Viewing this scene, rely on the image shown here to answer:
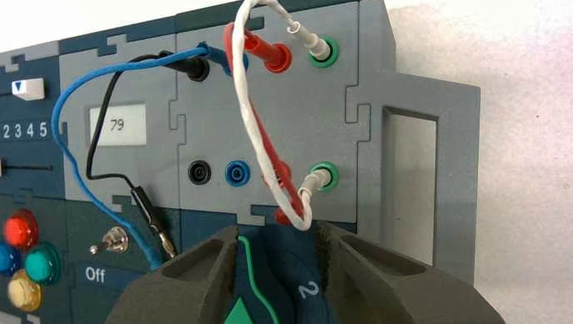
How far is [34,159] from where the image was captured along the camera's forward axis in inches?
9.65

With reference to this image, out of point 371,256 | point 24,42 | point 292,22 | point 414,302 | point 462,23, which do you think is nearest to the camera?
point 414,302

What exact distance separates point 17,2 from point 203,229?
0.376 m

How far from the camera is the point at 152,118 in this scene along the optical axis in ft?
0.669

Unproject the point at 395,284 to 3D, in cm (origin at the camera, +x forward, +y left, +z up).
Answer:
(8.5, -2.6, -2.9)

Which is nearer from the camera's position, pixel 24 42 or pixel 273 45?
pixel 273 45

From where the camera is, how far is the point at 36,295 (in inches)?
9.77

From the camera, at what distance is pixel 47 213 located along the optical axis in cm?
24.2

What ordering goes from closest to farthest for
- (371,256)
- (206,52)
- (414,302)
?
(414,302), (371,256), (206,52)

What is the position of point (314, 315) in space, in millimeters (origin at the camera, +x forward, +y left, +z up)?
(173, -13, -75)

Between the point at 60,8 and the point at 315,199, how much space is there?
0.350m

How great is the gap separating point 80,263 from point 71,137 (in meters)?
0.087

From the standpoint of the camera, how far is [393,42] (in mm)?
196

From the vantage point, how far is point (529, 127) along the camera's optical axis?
0.214 metres

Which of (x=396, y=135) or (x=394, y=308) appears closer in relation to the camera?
(x=394, y=308)

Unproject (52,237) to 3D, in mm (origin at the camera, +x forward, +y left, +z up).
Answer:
(242, 170, -55)

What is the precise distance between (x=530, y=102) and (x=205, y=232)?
0.651 ft

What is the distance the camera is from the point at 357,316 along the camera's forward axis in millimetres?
112

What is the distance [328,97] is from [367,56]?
0.95 inches

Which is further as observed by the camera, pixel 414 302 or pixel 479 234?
pixel 479 234

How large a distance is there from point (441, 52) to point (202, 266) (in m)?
0.203

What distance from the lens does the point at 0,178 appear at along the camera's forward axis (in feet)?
0.857

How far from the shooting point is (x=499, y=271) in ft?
0.729
